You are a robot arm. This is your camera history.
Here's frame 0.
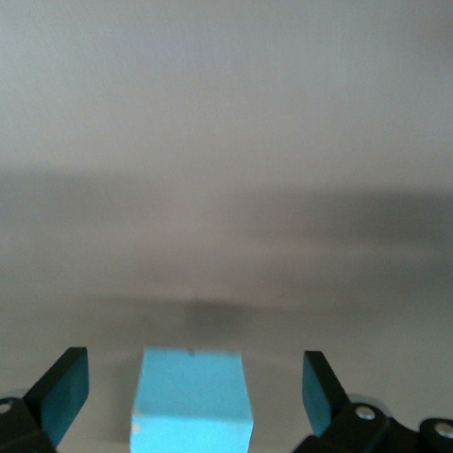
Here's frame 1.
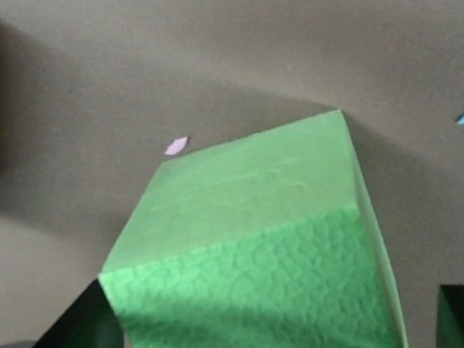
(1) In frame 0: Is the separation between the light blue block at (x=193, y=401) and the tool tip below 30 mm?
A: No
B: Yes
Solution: B
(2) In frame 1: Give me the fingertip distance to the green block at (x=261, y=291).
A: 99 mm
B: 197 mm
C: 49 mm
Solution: C
